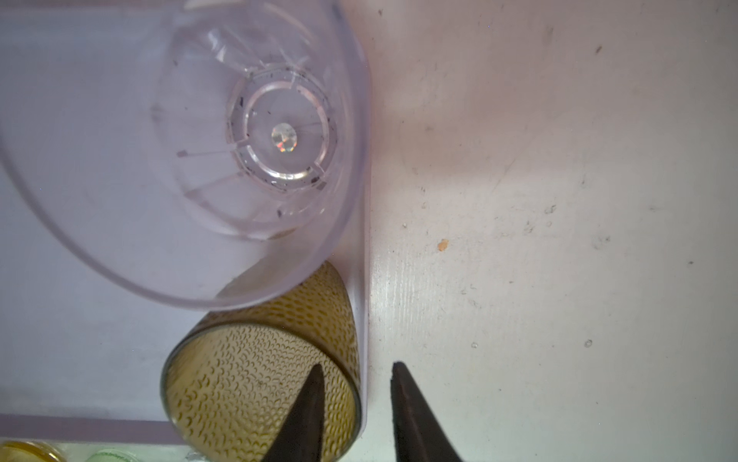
Along where the gripper points, the separation between its tips and the tray near (60, 320) is 7 centimetres.
Horizontally, the tray near (60, 320) is offset from the gripper to the left.
